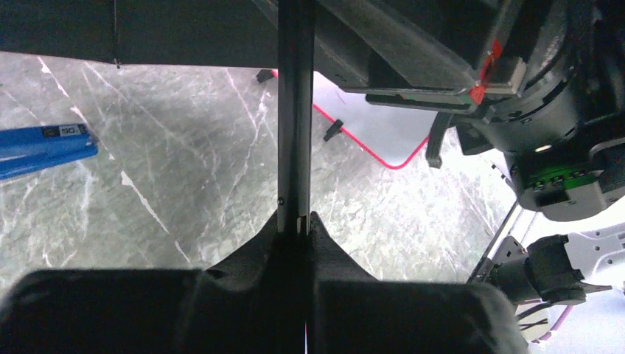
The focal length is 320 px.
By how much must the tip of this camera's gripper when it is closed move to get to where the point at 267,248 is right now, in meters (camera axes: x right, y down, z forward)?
(-0.007, 0.004, -0.053)

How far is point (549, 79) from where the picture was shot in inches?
5.39

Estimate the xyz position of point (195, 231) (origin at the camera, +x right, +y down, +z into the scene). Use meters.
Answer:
(-0.145, 0.065, 0.396)

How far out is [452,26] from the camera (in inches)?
3.24

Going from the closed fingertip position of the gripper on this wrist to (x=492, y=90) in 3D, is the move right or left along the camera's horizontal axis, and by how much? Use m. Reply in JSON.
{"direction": "right", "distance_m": 0.063}

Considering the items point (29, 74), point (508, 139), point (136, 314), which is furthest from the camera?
point (29, 74)

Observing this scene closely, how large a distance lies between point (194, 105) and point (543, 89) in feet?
1.464

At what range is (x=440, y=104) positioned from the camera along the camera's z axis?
122 mm

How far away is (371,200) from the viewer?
1.707 ft

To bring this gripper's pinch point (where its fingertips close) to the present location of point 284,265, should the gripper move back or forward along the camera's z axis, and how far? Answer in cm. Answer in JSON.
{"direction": "back", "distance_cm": 6.1}

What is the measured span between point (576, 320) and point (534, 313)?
112 millimetres

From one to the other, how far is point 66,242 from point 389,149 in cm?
45.3

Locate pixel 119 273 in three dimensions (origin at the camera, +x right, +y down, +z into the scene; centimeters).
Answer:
(-2.2, 1.1, 3.6)

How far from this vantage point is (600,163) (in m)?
0.175

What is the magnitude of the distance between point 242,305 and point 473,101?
3.74 inches

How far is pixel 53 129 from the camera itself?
0.350 meters

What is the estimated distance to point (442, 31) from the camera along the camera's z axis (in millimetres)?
81

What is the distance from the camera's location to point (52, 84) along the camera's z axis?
16.35 inches

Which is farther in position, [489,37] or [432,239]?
[432,239]

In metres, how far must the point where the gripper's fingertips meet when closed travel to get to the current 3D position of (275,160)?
0.346

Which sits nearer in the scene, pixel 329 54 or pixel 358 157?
pixel 329 54

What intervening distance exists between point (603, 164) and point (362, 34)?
172 mm

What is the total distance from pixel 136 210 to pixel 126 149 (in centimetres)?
8.8

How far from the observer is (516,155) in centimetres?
19.7

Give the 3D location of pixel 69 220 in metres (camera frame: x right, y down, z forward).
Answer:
(-0.269, 0.047, 0.350)

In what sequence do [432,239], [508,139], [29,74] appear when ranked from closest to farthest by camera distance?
[508,139] < [29,74] < [432,239]

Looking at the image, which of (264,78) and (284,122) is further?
(264,78)
